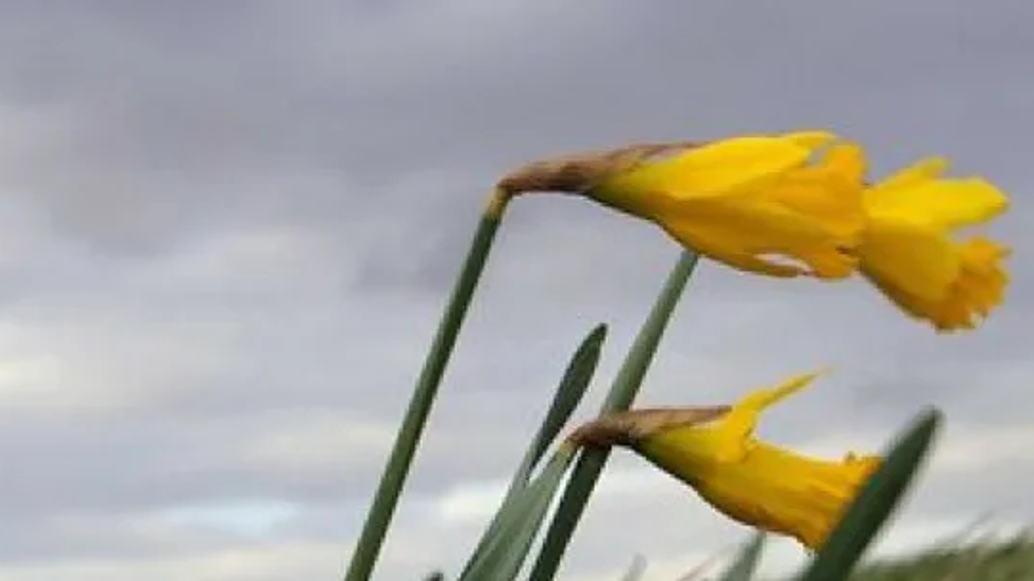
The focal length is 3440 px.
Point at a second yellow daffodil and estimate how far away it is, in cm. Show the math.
Pixel: (742, 465)
Opposite edges: (580, 427), (851, 499)
Apparent size = √((851 − 580)² + (499 − 427)²) = 280 px
Actual size ≈ 6.8 cm
Distance = focal length × actual size / apparent size = 3440 × 6.8 / 280 = 83.5 cm
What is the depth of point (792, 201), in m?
0.814
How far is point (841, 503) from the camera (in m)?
0.825
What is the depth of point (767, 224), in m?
0.817
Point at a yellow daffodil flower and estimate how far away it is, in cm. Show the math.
Pixel: (731, 199)
Opposite edges: (507, 176), (862, 216)
Apparent size = √((862 − 507)² + (216 − 176)²) = 357 px
Actual size ≈ 8.6 cm
Distance = focal length × actual size / apparent size = 3440 × 8.6 / 357 = 82.9 cm
